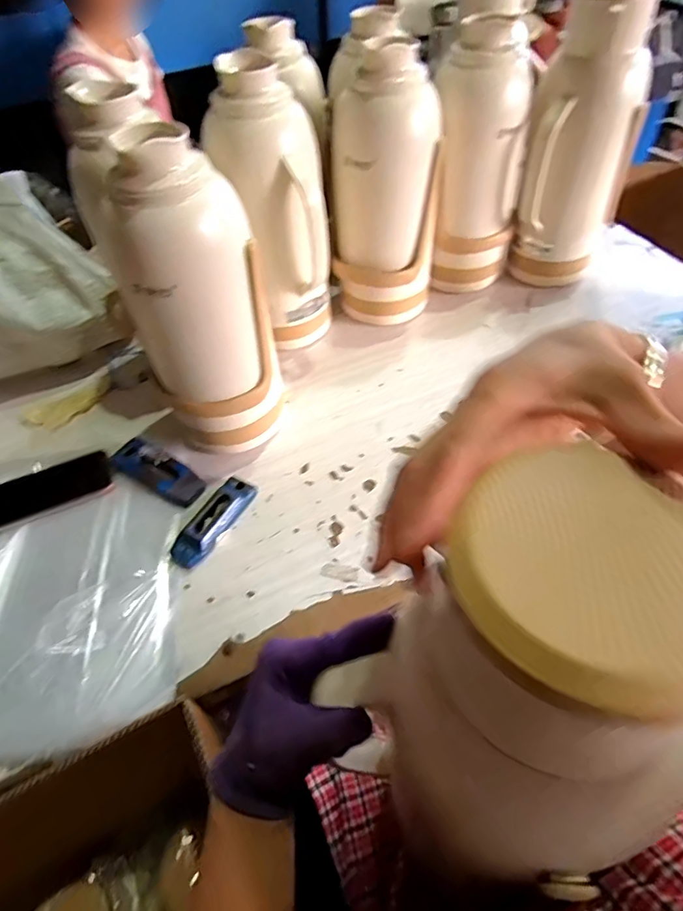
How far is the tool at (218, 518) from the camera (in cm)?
64.1
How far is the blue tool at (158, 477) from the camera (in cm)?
69.0
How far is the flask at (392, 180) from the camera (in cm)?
78.9
